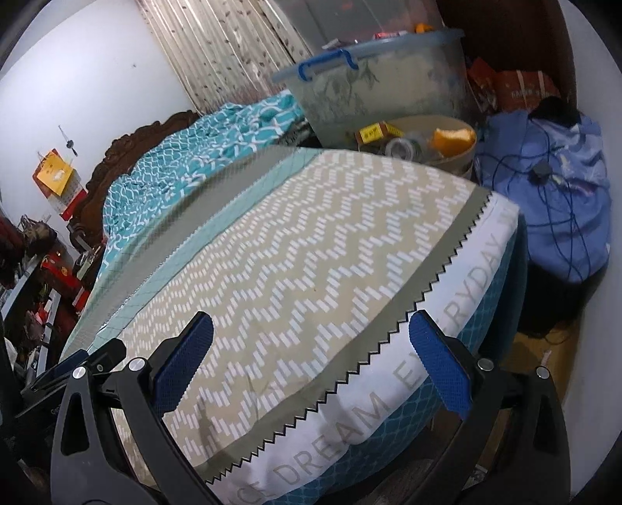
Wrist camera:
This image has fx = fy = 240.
In camera coordinates, the orange peel seen at 455,137 has a depth of 284 millimetres.
Seen from the camera, the yellow box seen at 375,133 lies further off than the round basket seen at 464,155 by about 68 millimetres.
The point at 444,70 lies at roughly 351 millimetres from the camera.
Judging by eye, the point at 238,132 is 1000 millimetres from the camera.
The point at 451,201 lies at roughly 206 millimetres from the camera.
